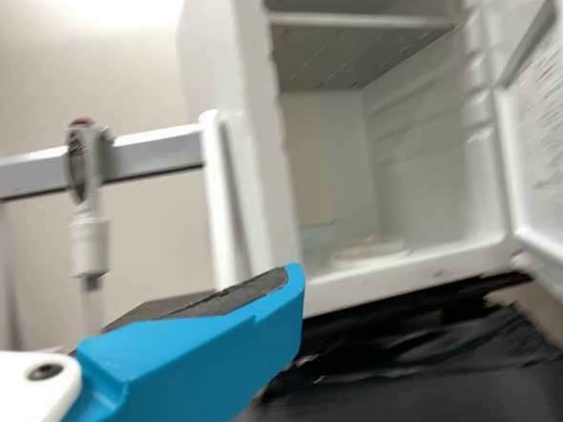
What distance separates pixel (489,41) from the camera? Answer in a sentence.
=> That's 19.6 inches.
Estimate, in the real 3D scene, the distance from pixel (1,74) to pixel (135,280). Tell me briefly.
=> Around 23.4 inches.
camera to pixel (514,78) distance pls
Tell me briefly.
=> About 18.1 inches.
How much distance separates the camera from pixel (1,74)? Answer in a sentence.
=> Pixel (1,74) sits about 42.0 inches away.
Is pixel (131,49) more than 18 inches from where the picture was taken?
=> yep
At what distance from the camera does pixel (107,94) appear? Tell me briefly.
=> About 42.0 inches.
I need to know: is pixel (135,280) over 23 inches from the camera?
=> yep
